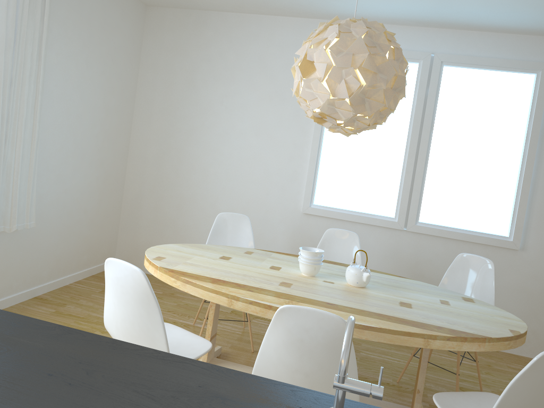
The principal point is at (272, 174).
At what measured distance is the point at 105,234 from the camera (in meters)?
4.66

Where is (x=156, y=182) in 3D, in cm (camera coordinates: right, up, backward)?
(-118, -8, -478)

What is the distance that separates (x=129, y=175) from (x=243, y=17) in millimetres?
1959

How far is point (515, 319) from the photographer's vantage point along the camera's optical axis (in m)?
2.53

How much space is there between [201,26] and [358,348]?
10.8ft

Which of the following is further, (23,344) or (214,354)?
(214,354)

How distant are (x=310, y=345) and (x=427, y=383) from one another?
1.97 metres

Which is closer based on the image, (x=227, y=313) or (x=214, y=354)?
(x=214, y=354)

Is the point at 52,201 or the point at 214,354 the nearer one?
the point at 214,354

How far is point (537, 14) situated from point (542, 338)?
2.64 metres

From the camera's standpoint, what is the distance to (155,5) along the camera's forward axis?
15.4ft

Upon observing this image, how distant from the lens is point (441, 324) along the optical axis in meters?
2.26

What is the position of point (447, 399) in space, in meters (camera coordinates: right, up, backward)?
(0.77, -0.99, -2.06)

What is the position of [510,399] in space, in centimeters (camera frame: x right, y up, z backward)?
(86, -81, -169)

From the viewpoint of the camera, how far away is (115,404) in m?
0.85

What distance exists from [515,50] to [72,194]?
3.98m

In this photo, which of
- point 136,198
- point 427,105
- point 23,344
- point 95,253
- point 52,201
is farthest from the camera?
point 136,198

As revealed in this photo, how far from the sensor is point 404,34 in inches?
165

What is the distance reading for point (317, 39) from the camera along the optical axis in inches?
96.6

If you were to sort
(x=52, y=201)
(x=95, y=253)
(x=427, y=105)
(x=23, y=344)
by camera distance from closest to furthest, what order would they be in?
(x=23, y=344) → (x=52, y=201) → (x=427, y=105) → (x=95, y=253)

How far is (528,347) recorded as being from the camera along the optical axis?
401 centimetres

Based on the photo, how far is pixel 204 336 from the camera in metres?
3.50

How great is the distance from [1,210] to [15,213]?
98mm
